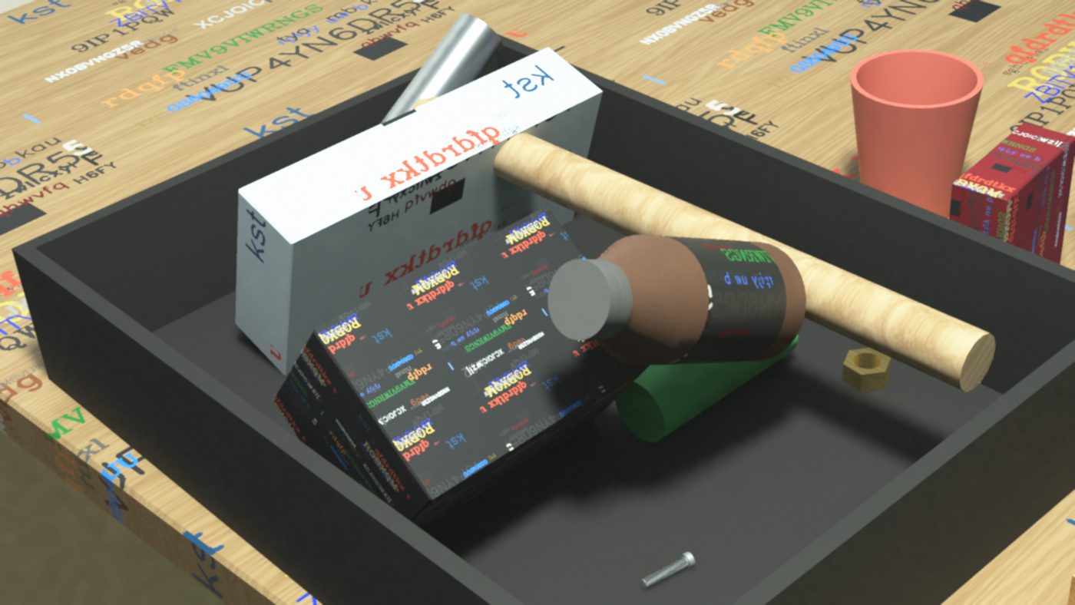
Query: What's the length of the vector from the box seen at 452,375 to pixel 954,1?
A) 124.4 cm B) 59.3 cm
Result: B)
Query: Is the cup seen at 914,135 out past 200 cm from the camera?
A) No B) Yes
Result: A)
Query: Distance from camera: which is greater, the bolt seen at 669,570 or pixel 954,1?
A) pixel 954,1 B) the bolt seen at 669,570
Result: A)
Query: The bolt seen at 669,570 from the cup seen at 914,135, distance?
A) 28.9 cm B) 49.0 cm
Result: A)
Query: Find out if pixel 497,526 is farther than 200 cm from the camera
A) No B) Yes
Result: A)
Query: Find the difference in distance from the camera, pixel 112,16 versus pixel 349,339.
A) 81.4 cm B) 125.7 cm C) 34.1 cm D) 52.7 cm
Result: D)
Query: Depth of the box seen at 452,375 from the viewer?
A) 64.5 cm B) 287.9 cm C) 136.3 cm
Result: A)
